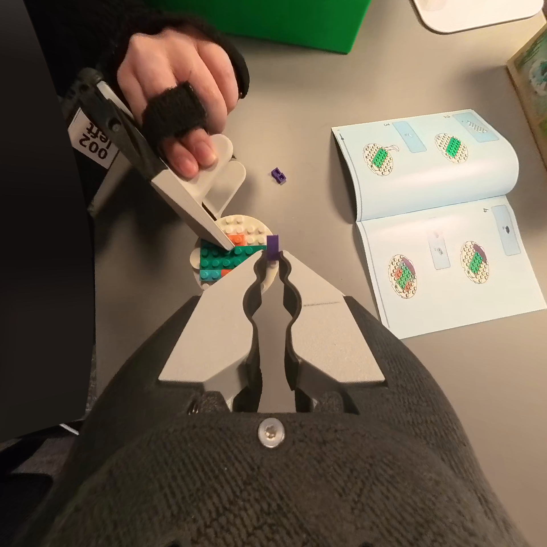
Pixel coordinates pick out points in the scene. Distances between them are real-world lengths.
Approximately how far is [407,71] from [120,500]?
1.386 ft

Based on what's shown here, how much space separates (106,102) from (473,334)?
358mm

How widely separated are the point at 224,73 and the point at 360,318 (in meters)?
0.189

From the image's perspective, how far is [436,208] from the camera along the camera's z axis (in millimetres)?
251

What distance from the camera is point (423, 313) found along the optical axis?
0.232m

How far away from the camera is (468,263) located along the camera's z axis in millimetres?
241

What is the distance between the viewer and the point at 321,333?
7.9 centimetres

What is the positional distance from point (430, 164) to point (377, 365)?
0.255 m

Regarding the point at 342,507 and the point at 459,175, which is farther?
the point at 459,175

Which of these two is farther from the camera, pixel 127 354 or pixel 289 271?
pixel 127 354

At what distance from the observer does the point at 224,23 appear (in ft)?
0.894

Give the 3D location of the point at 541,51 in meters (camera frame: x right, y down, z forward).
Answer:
(0.292, -0.242, 0.250)

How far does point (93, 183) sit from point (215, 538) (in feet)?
0.855

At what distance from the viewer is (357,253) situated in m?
0.243

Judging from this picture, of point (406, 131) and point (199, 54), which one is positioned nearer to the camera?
point (199, 54)

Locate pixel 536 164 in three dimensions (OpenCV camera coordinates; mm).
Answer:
(302, -125, 263)

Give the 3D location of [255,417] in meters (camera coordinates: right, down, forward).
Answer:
(-0.004, 0.033, 0.053)

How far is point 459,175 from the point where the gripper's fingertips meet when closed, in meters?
0.225

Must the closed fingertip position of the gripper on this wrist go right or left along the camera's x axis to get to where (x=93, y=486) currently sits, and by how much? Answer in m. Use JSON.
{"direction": "left", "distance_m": 0.033}

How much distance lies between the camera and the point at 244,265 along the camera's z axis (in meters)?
0.117

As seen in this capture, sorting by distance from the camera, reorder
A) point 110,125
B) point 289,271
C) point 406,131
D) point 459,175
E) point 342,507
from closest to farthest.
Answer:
point 342,507, point 289,271, point 110,125, point 459,175, point 406,131

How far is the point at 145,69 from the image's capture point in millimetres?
145

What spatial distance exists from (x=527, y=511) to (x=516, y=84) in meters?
0.450

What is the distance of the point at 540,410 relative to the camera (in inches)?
8.62

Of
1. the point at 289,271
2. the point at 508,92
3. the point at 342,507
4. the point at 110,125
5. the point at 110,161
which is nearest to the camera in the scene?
the point at 342,507

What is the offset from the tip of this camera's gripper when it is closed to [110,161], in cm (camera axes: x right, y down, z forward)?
(-15.0, -9.0, 5.9)

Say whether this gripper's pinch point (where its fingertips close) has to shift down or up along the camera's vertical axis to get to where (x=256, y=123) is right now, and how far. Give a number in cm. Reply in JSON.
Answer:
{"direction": "up", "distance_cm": 16.0}
